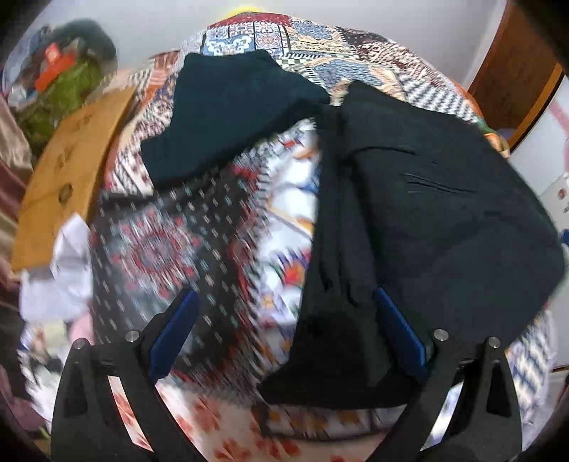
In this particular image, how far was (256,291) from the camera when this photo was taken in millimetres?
138

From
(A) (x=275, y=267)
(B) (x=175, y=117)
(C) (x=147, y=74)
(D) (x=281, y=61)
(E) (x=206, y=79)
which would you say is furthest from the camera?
(C) (x=147, y=74)

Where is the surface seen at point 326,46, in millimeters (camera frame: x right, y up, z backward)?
(105, 475, -415)

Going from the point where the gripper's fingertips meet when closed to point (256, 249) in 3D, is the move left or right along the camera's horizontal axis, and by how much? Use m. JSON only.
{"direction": "left", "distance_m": 0.021}

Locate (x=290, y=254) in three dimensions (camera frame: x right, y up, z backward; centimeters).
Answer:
(0.3, -1.6, -13.8)

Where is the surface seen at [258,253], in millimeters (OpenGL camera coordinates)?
(-20, -17, -153)

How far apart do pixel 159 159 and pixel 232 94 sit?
0.16 metres

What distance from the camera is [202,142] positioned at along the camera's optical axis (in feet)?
0.82

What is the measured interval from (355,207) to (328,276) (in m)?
0.05

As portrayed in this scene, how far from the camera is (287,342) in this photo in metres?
0.11

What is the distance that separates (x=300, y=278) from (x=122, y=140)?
36.0 cm

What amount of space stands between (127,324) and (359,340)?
205 mm

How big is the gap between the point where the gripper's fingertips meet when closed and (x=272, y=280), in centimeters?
1.0

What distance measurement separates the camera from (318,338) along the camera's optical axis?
0.10 m

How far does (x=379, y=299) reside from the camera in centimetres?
9.9

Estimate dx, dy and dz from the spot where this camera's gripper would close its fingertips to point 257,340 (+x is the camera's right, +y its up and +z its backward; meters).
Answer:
(-0.018, -0.035, 0.008)

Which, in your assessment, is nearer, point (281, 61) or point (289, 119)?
point (289, 119)

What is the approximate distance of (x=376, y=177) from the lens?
140mm

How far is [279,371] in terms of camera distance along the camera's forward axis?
0.10 meters

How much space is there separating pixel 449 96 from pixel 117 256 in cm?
69.3

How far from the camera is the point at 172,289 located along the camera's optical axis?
189mm

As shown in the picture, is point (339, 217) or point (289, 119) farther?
point (289, 119)

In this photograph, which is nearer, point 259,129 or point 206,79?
point 259,129

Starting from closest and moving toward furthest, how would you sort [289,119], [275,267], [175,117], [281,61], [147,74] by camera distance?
[275,267] → [289,119] → [175,117] → [281,61] → [147,74]

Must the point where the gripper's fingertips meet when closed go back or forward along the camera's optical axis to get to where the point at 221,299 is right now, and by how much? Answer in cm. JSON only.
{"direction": "forward", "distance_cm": 5.6}

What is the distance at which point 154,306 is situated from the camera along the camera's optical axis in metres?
0.17

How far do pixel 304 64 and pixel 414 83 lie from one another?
232 millimetres
